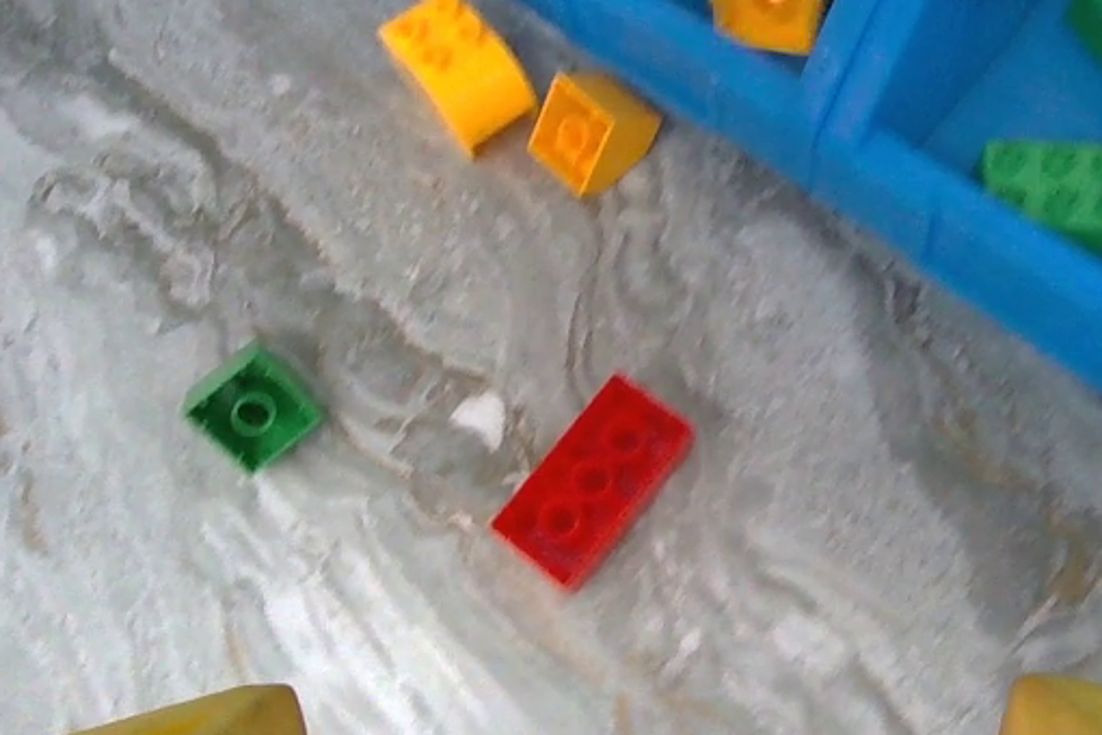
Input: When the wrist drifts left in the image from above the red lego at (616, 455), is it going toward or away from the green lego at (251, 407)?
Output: toward
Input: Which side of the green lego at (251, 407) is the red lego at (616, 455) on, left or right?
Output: right
